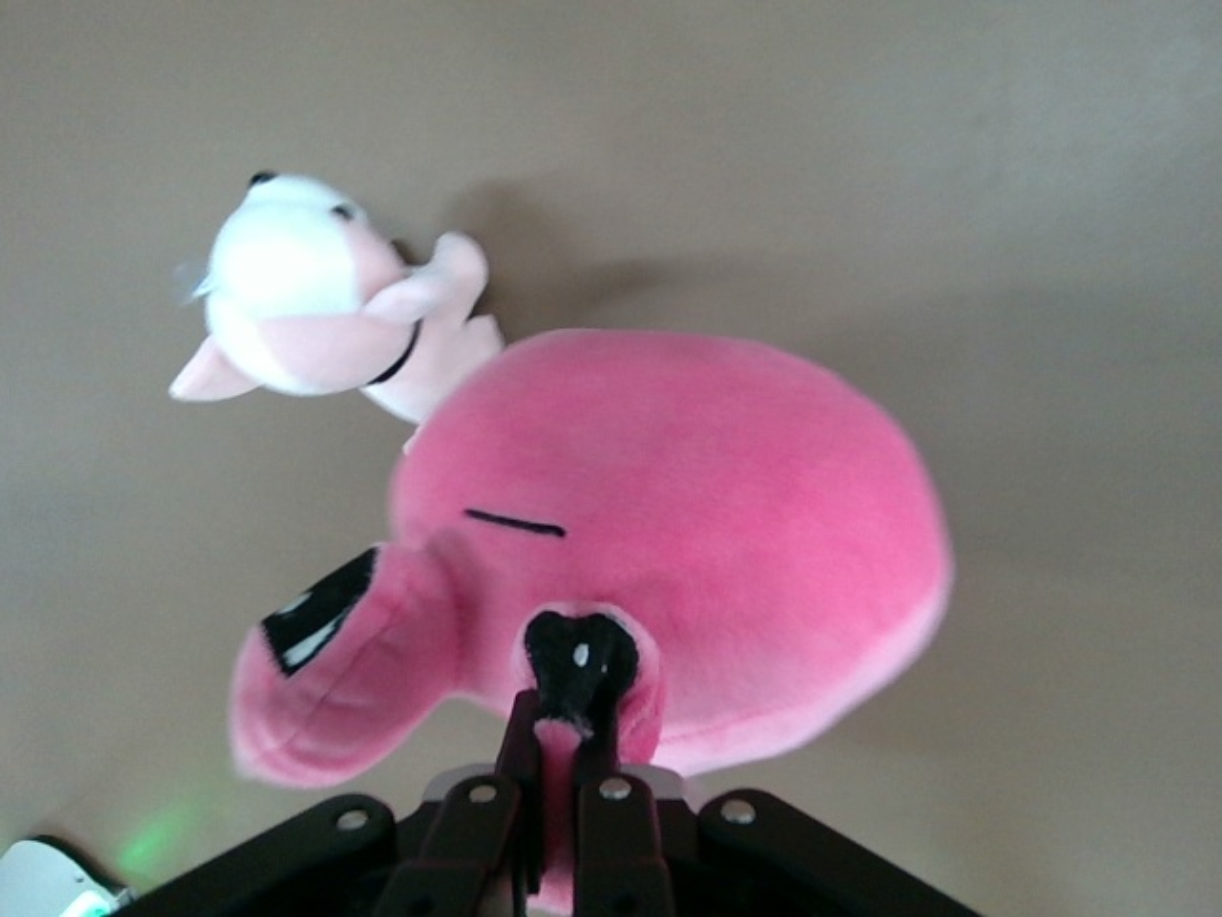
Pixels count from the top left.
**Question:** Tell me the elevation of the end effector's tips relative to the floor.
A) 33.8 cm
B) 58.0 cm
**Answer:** A)

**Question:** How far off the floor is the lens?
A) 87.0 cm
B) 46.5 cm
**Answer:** B)

